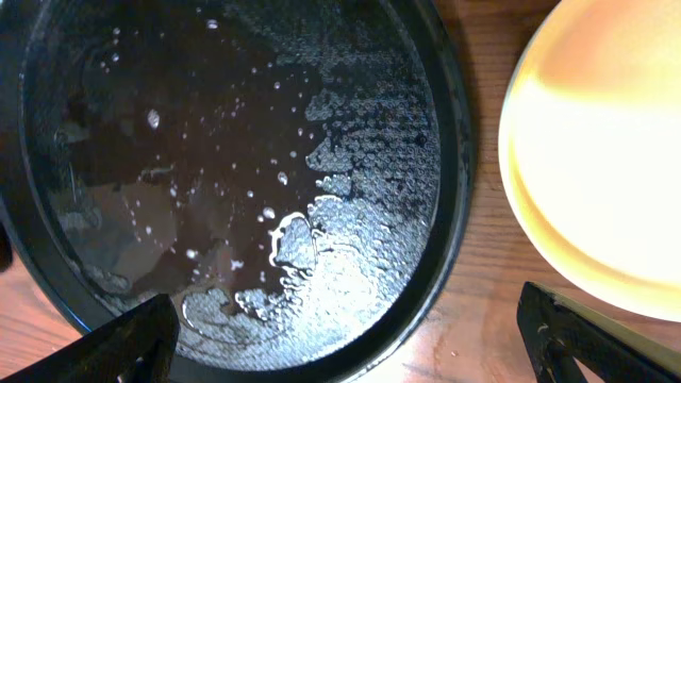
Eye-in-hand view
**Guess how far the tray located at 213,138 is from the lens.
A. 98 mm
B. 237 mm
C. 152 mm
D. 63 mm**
B.

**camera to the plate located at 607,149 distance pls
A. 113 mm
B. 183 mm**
B.

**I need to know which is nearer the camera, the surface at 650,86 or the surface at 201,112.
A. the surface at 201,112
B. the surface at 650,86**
B.

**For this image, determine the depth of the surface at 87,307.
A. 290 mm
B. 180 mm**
A.

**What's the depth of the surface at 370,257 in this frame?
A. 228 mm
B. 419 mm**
A.

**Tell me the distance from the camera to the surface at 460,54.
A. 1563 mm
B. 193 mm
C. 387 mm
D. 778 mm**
B.

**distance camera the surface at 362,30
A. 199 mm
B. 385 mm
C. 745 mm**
A.

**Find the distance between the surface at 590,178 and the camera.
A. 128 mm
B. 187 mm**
B.

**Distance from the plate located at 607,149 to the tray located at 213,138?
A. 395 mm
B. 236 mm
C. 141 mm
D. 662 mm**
B.

